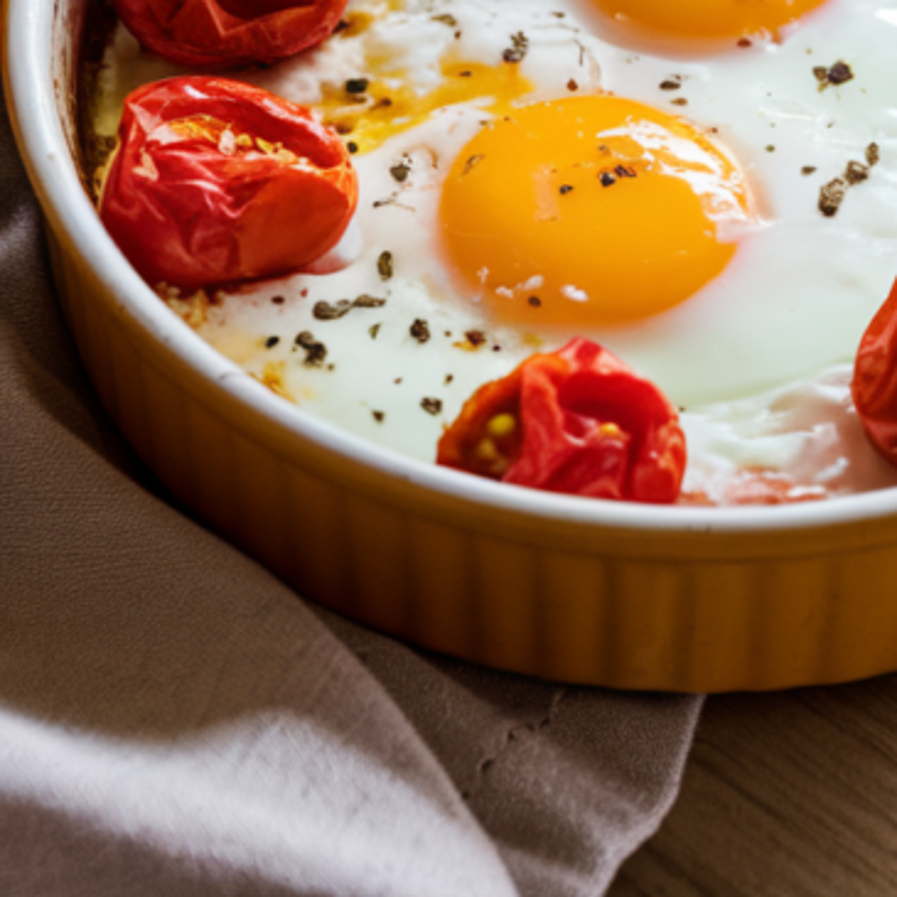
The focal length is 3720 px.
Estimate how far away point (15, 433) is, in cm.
45.6
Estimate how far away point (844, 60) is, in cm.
49.6
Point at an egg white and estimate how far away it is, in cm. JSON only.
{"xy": [758, 97], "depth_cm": 49.3}
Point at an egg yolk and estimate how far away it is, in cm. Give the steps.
Pixel: (591, 207)
Opposite edges: (441, 210), (748, 207)
Apparent span = sqrt((748 - 441)^2 + (210 - 207)^2) = 307 px
Actual span ≈ 3.9 cm
Depth = focal length * actual span / apparent span = 3720 * 3.9 / 307 = 47.3 cm
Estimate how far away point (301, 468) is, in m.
0.431
